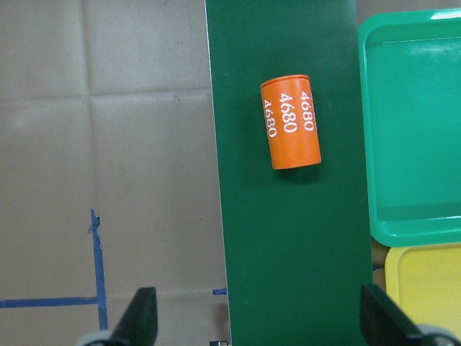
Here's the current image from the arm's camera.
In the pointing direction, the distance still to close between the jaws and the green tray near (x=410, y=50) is 25.6 centimeters.
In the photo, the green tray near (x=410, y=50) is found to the right of the gripper.
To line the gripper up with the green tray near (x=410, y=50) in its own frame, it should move 20.2 centimeters right and 18.3 centimeters up.
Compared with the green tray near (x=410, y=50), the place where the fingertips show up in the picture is lower.
